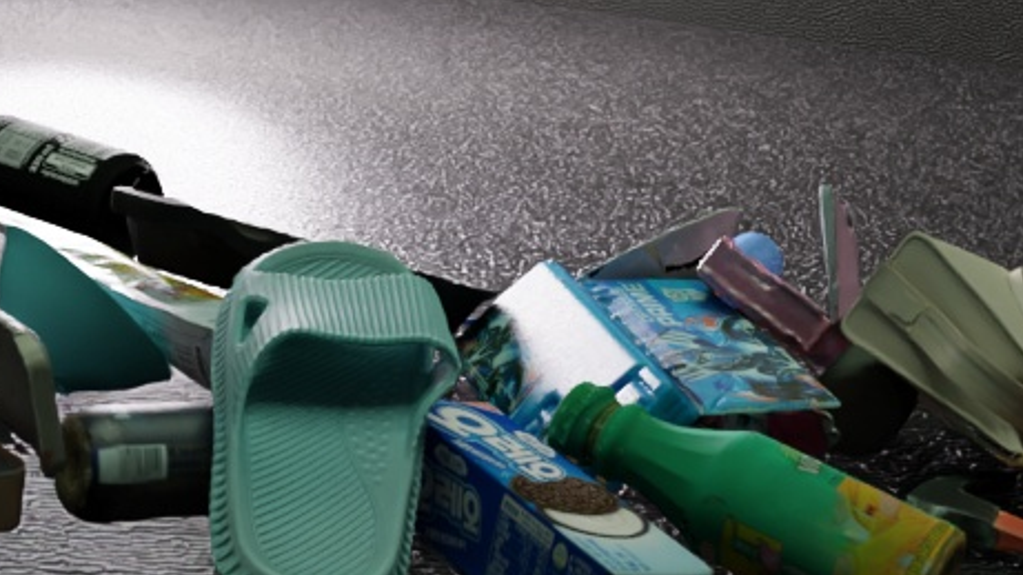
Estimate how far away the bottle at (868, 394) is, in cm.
128.9
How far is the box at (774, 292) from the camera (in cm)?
132.5
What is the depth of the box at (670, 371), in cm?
117.1
